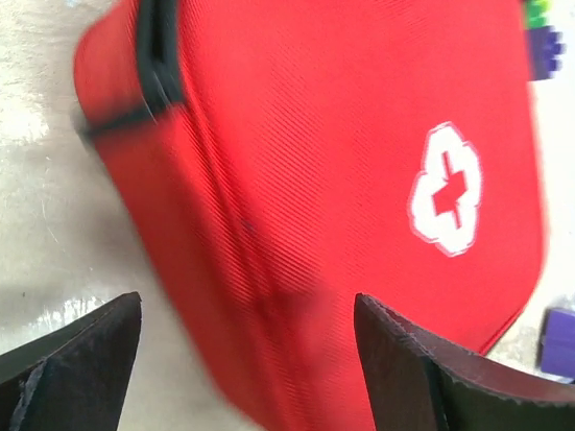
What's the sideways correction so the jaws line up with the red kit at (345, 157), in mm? Right by 39 mm
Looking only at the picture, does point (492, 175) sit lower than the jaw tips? No
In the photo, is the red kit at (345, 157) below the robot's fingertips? No
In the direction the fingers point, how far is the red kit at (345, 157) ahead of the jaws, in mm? 49 mm
